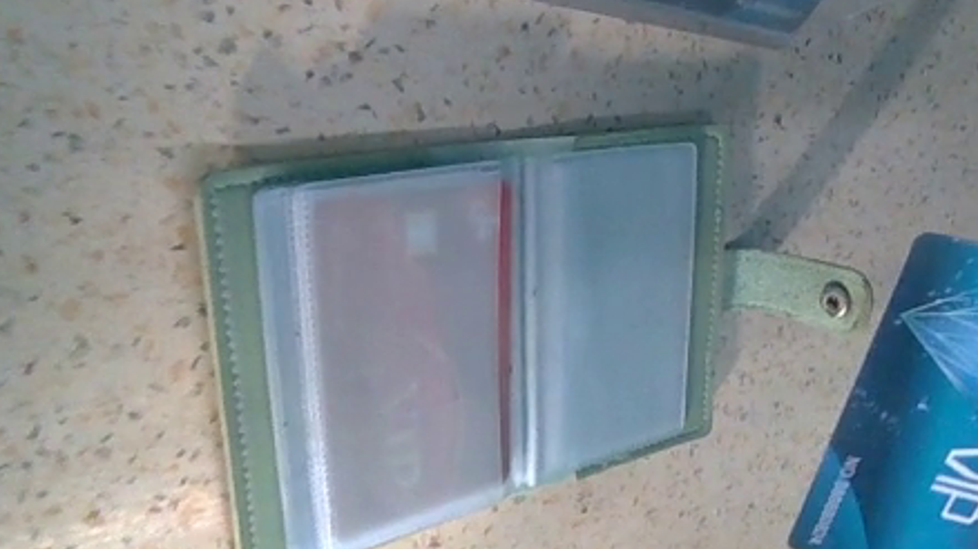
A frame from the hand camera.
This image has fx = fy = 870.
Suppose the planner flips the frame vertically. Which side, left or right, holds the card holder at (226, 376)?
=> left
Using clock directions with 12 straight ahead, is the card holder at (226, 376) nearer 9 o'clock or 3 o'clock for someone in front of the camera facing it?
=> 3 o'clock
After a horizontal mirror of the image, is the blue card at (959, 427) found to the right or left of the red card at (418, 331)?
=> left
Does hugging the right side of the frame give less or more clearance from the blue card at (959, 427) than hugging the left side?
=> less
